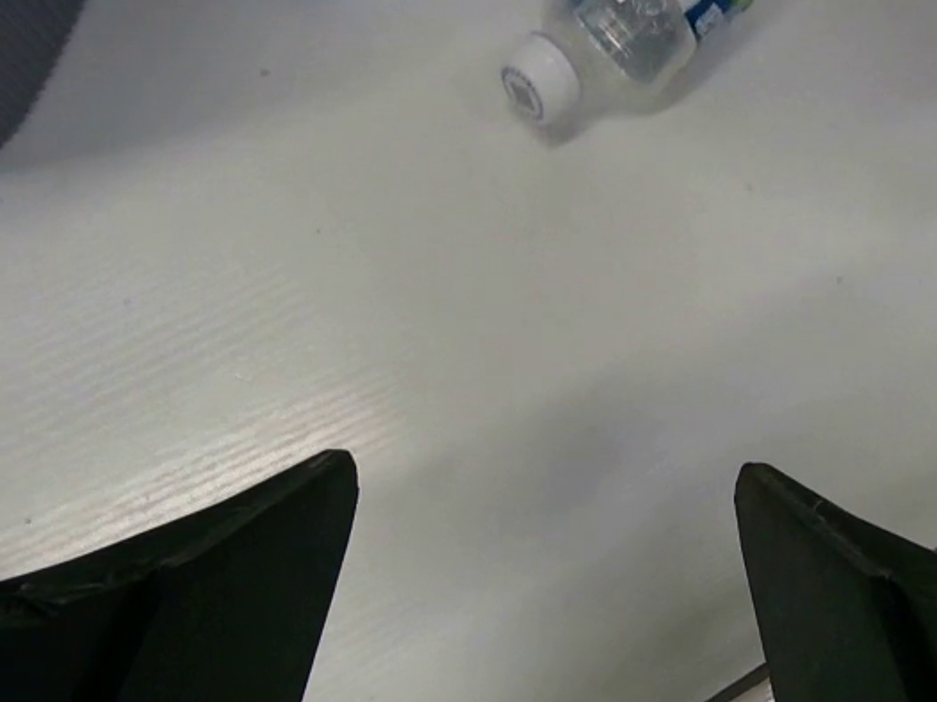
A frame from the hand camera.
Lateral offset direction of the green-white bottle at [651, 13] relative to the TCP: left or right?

right

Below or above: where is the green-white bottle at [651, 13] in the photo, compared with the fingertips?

above

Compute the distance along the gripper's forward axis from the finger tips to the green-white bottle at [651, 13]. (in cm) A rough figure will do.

20 cm

